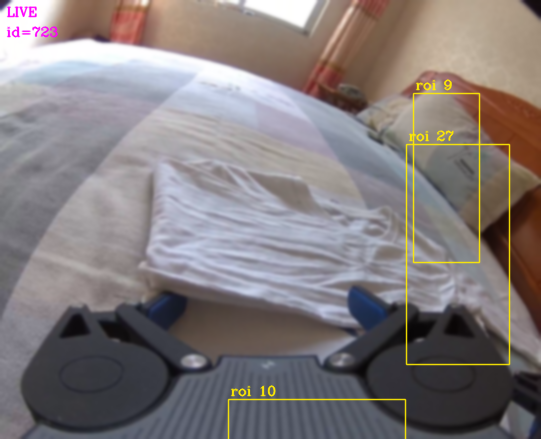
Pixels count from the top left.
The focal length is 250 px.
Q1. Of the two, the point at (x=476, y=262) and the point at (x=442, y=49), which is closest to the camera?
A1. point at (x=476, y=262)

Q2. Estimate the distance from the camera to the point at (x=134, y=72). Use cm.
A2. 45.0

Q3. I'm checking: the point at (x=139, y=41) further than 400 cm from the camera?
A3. no

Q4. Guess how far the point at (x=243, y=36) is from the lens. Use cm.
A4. 170.0

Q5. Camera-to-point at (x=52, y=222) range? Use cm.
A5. 13.2

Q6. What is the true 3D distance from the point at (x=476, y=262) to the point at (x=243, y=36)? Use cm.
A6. 225.2

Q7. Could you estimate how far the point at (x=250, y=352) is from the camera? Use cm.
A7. 13.6

